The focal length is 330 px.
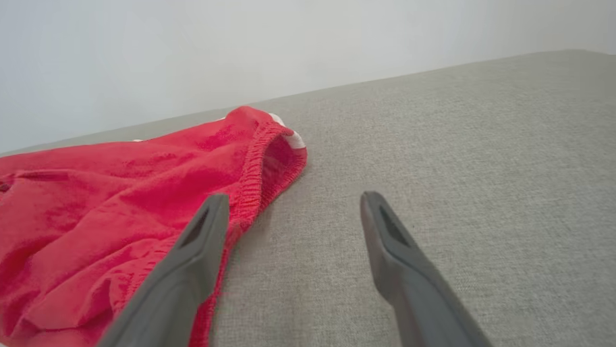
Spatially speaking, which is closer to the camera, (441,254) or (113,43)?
(441,254)

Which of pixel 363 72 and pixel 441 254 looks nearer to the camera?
pixel 441 254

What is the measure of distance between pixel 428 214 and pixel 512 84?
223 mm

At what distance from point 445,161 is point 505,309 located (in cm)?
11.9

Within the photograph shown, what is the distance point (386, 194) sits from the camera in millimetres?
228

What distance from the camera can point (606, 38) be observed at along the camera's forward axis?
0.541 m

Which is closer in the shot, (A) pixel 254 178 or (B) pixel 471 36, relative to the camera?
(A) pixel 254 178

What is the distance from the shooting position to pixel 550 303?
0.152 meters

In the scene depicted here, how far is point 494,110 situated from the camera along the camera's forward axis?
296 millimetres

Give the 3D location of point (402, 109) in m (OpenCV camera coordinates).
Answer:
(0.093, -0.063, 0.330)

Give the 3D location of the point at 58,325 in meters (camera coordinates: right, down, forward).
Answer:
(-0.135, 0.082, 0.170)

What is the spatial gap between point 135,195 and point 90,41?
1.682 feet

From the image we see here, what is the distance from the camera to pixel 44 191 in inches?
9.68

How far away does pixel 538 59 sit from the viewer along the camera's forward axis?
406 millimetres

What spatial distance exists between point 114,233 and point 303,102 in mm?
264

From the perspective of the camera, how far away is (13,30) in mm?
584

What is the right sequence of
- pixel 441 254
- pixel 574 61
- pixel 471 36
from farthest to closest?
1. pixel 471 36
2. pixel 574 61
3. pixel 441 254

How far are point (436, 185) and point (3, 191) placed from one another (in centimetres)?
35.2

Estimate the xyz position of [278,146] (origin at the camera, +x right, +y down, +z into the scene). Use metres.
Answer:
(-0.023, -0.021, 0.268)

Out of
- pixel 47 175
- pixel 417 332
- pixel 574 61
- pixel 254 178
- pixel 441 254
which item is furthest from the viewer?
pixel 574 61

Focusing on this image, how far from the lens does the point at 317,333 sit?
161 millimetres

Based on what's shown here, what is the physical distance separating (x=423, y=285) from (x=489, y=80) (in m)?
0.355

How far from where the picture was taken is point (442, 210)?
20.8cm
